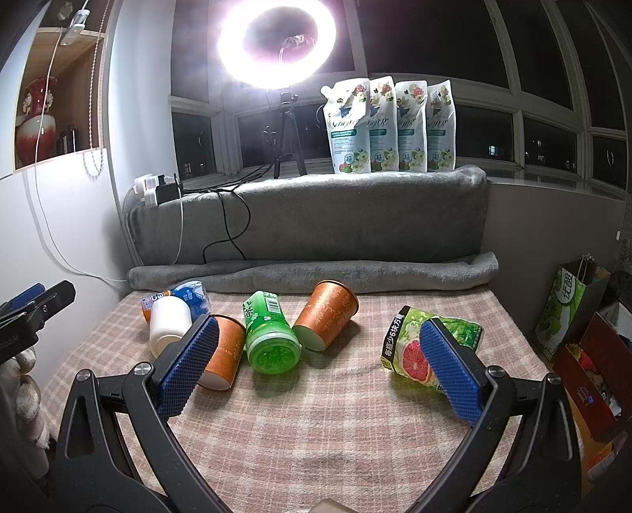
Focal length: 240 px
<question>Distance of the surface at x=213, y=208 from camera < 30 inches? Reply YES or NO.</question>
<answer>YES</answer>
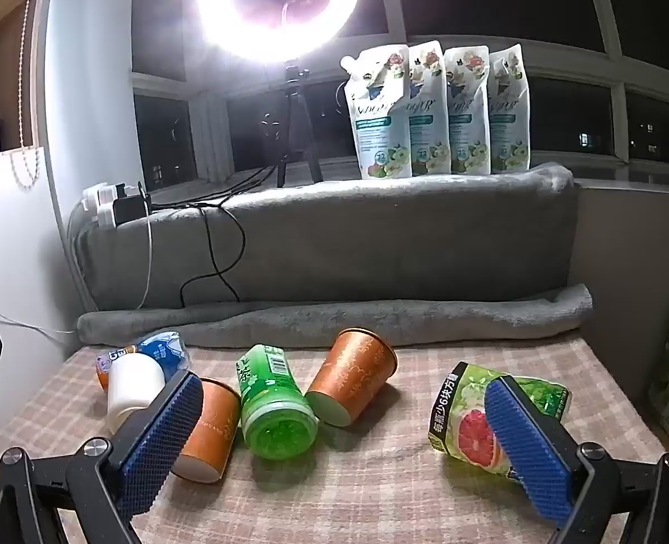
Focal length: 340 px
<question>Distance of the surface at x=552, y=385 from camera < 3.7 inches? Reply YES or NO.</question>
<answer>NO</answer>
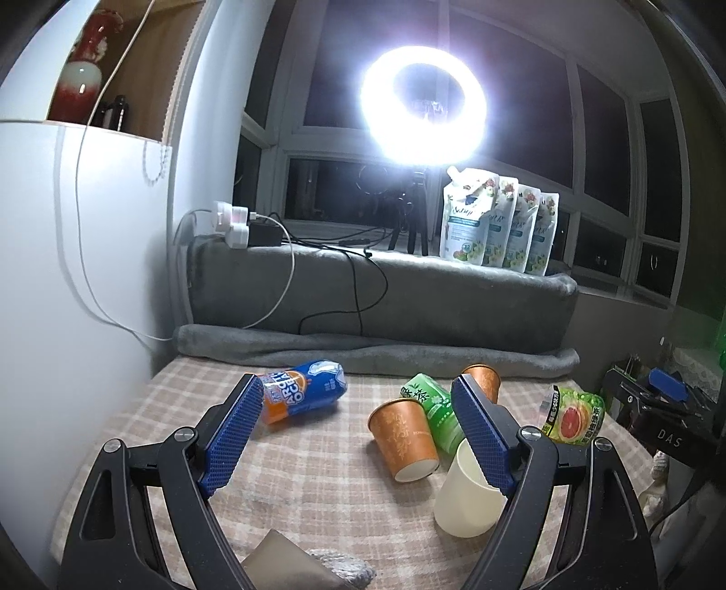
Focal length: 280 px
<question>Distance of the surface at x=271, y=398 from camera < 20 inches? Reply YES or NO.</question>
<answer>YES</answer>
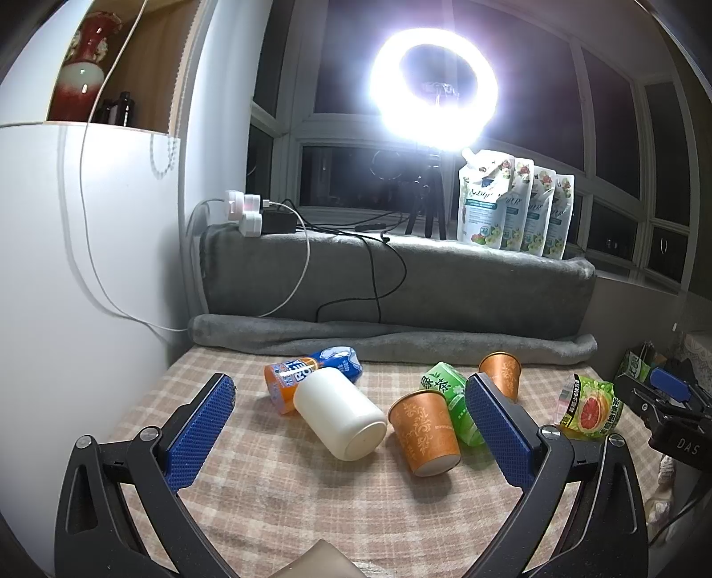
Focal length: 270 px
<question>Distance of the surface at x=374, y=365 from camera < 24 inches? Reply YES or NO.</question>
<answer>YES</answer>
